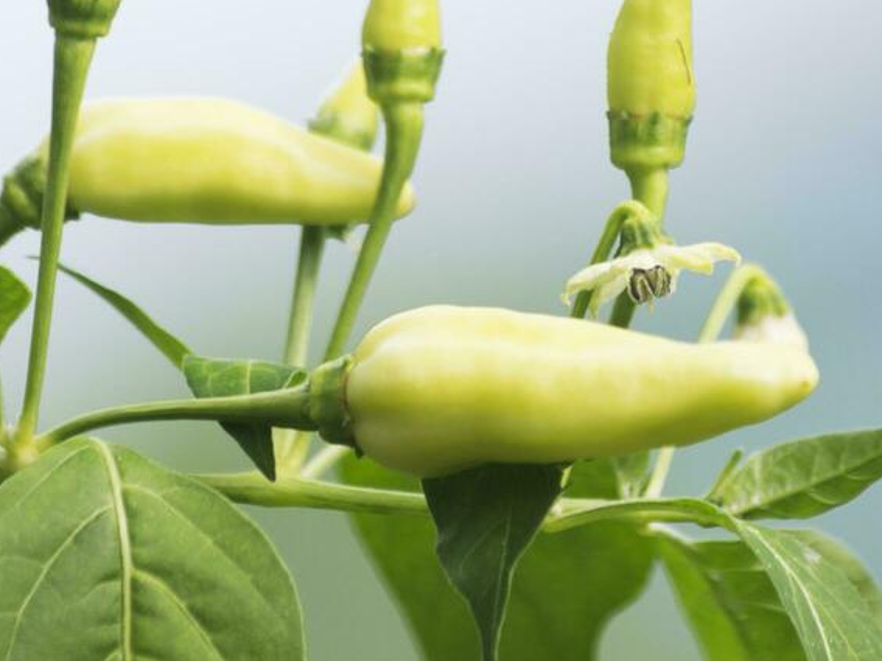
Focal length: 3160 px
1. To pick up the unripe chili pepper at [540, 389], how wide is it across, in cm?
~1.1 cm.
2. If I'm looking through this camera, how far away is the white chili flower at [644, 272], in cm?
~25.3 cm.
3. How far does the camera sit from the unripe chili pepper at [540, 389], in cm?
~23.2 cm.
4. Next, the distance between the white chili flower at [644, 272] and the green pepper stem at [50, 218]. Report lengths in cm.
~4.8 cm.
